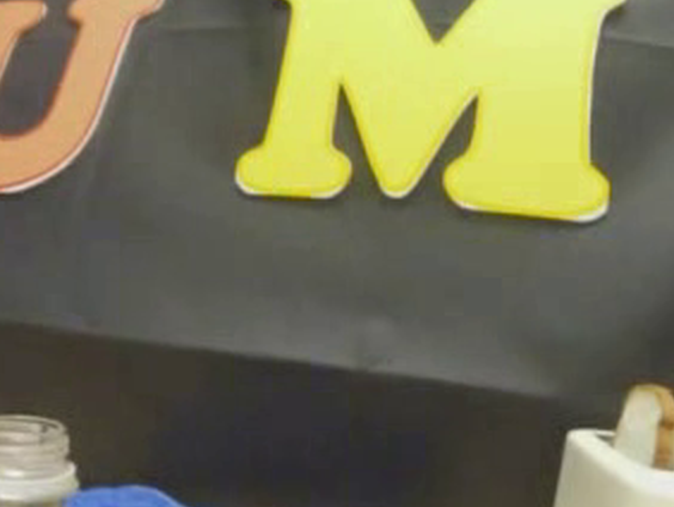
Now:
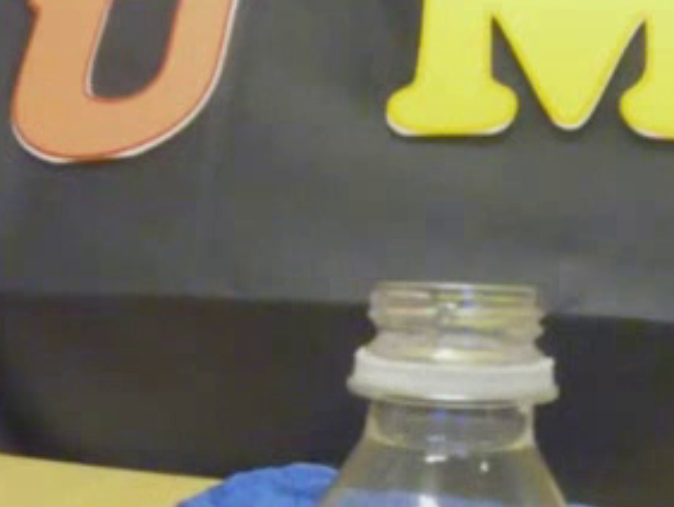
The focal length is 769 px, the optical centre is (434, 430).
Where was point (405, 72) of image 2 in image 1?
[257, 133]
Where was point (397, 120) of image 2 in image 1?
[244, 179]
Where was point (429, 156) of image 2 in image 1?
[268, 214]
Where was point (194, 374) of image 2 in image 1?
[48, 399]
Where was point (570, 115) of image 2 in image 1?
[396, 184]
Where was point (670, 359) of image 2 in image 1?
[461, 416]
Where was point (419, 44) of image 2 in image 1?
[272, 106]
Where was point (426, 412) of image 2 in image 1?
out of view
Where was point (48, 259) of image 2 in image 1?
out of view
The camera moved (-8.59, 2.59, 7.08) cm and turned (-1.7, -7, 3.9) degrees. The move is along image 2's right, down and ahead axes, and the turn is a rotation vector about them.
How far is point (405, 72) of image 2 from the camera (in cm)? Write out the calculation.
In image 1: (257, 133)
Lens distortion: too large to triangulate
Depth by eye ~ 62.8 cm
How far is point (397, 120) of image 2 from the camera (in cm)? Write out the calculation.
In image 1: (244, 179)
Lens distortion: too large to triangulate
Depth by eye ~ 63.5 cm
